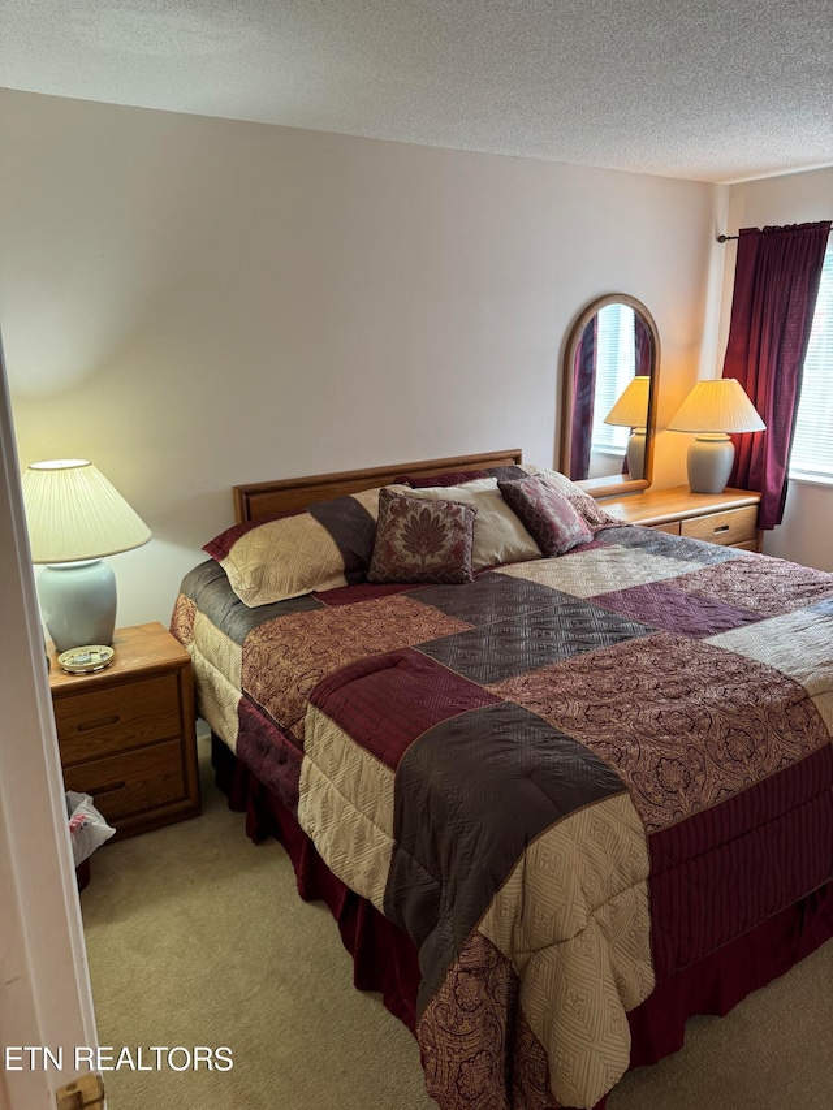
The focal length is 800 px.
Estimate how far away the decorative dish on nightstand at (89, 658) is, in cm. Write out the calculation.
Edges: (58, 662), (114, 654)
True size ≈ 17.9 cm
Size in the image = sqrt((114 - 58)^2 + (662 - 654)^2) = 57 px
Depth = focal length * true size / size in the image = 800 * 17.9 / 57 = 251.2 cm
